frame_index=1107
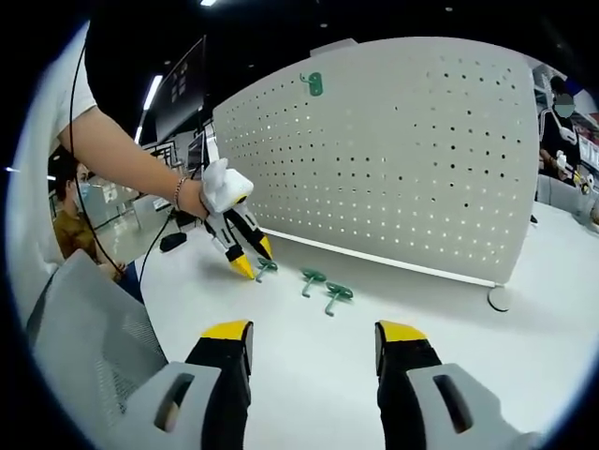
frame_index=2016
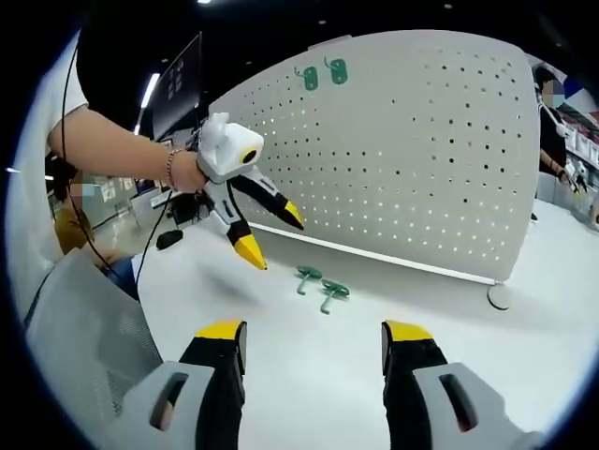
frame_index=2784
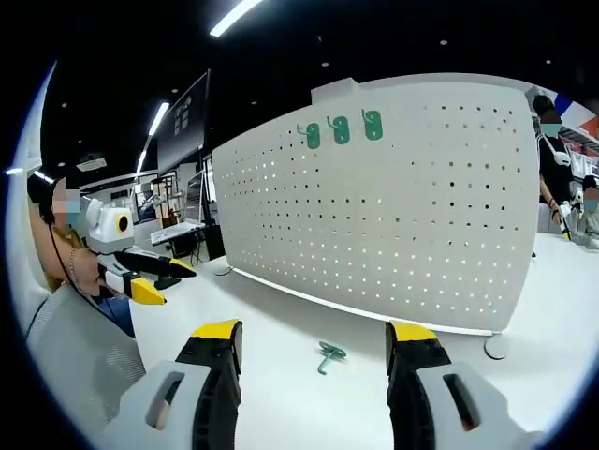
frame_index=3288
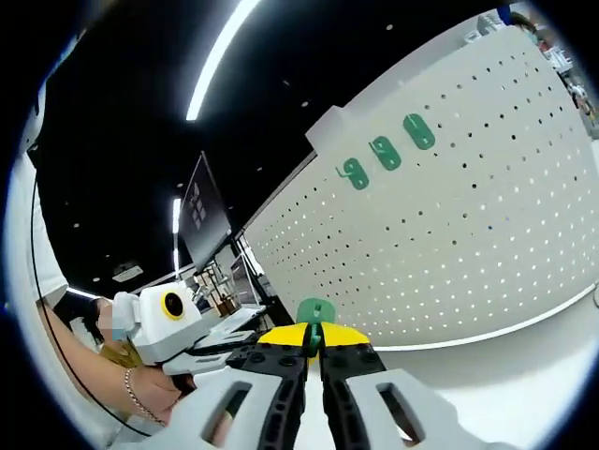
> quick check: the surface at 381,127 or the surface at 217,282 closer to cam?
surface at 381,127
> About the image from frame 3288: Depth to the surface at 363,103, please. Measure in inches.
93.2
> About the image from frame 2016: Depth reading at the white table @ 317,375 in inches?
6.4
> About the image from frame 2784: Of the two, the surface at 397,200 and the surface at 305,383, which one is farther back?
surface at 397,200
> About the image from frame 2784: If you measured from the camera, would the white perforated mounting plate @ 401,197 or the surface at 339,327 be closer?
white perforated mounting plate @ 401,197
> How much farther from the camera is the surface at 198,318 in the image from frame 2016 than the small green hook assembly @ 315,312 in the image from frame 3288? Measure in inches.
4.7
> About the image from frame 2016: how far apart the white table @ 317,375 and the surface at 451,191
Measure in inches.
10.9
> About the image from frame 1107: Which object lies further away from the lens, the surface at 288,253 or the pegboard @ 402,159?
surface at 288,253
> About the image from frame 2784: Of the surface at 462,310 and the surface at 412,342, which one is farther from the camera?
surface at 462,310
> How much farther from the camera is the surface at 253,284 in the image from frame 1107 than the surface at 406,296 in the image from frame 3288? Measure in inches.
2.4
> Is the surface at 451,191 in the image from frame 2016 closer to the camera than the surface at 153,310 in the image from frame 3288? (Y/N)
N
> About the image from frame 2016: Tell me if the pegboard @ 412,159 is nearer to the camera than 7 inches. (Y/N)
N
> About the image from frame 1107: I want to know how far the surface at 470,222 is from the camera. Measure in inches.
8.5
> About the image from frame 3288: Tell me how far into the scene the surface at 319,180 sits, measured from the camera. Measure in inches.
11.8
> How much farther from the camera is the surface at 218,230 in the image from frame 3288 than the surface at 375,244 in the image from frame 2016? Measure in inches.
14.6
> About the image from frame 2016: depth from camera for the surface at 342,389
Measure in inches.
5.7
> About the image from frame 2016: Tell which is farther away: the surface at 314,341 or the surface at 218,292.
surface at 218,292
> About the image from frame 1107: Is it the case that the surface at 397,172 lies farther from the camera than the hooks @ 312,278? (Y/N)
N
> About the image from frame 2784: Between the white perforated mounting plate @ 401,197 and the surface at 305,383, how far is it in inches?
11.0
